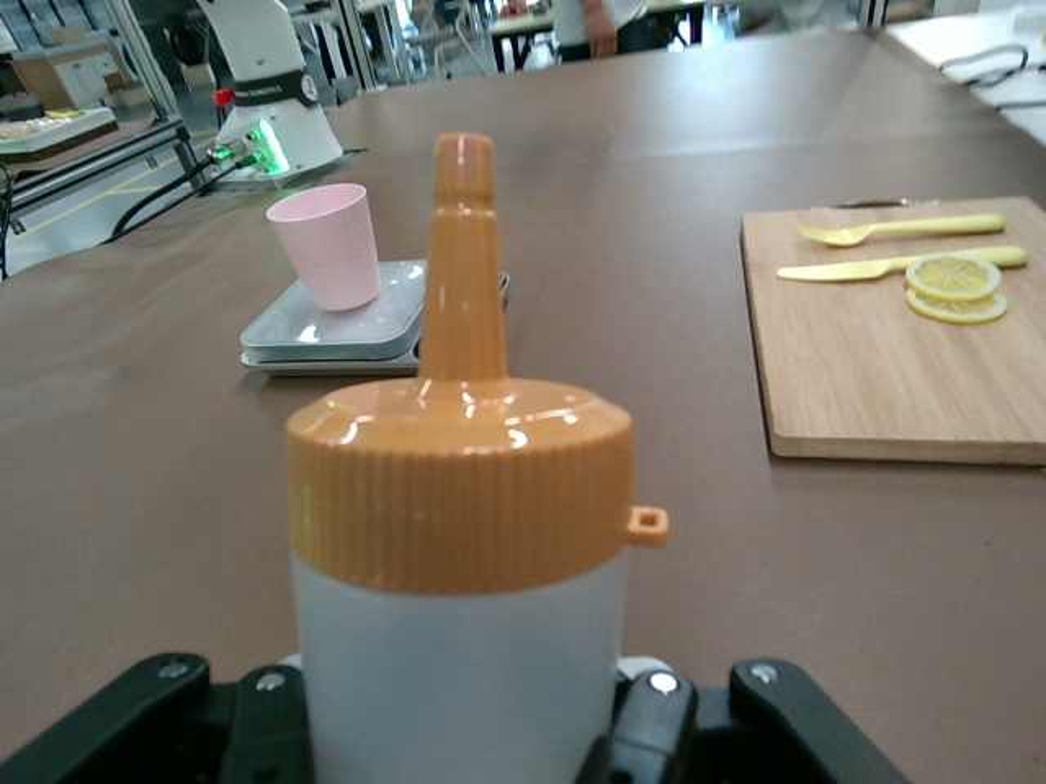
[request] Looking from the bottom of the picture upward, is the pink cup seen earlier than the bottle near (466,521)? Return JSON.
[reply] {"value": "no"}
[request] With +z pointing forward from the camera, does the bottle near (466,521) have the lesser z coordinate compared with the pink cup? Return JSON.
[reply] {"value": "yes"}
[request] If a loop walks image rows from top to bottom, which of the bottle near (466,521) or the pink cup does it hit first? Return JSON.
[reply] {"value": "the pink cup"}
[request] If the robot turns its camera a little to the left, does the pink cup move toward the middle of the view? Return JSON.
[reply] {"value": "yes"}
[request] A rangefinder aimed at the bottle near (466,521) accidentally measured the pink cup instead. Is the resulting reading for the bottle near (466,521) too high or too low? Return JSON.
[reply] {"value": "too high"}
